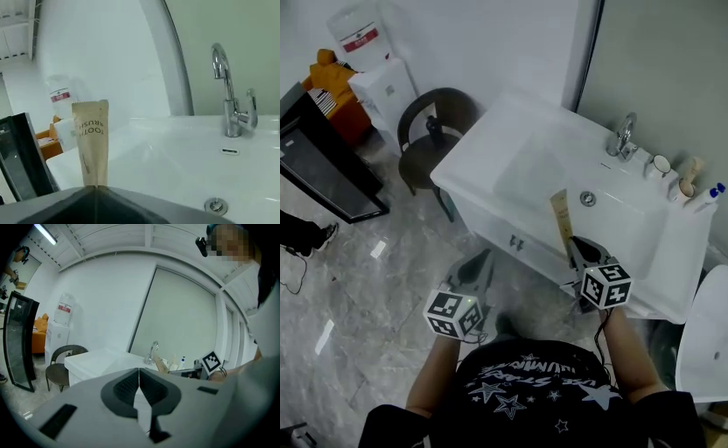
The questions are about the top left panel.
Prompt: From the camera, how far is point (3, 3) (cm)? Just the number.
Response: 111.5

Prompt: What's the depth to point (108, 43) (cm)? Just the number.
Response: 75.1

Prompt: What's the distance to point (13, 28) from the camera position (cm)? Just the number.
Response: 166.0

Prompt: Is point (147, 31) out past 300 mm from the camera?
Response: yes

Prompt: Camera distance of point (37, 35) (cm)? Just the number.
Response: 205.7

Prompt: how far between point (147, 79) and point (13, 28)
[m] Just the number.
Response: 2.874

